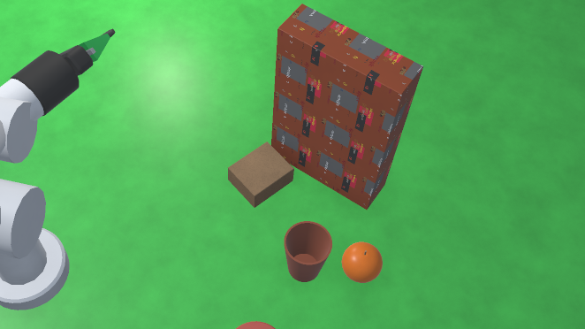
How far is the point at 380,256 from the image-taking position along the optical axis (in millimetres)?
1024

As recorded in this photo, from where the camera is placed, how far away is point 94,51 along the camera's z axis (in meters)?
1.063

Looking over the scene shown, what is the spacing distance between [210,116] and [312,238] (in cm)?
31.0

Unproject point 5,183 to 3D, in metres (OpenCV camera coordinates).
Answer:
(-0.359, 0.024, 0.862)

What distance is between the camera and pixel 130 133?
1.173 meters

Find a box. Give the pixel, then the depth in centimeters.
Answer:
(339, 103), 95.9 centimeters

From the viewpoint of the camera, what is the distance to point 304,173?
1149 mm

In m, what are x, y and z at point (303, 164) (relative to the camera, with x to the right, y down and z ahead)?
(0.018, -0.001, 1.130)

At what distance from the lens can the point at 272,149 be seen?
1124mm

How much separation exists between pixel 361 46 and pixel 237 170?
12.09 inches

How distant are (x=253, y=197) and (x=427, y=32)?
512 millimetres

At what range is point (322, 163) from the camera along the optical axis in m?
1.094

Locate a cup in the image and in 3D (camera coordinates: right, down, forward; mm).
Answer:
[307,249], at (22, 130, 1056)

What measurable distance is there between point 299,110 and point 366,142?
11.5 cm

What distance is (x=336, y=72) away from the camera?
3.003 feet

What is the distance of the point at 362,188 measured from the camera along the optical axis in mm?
1079
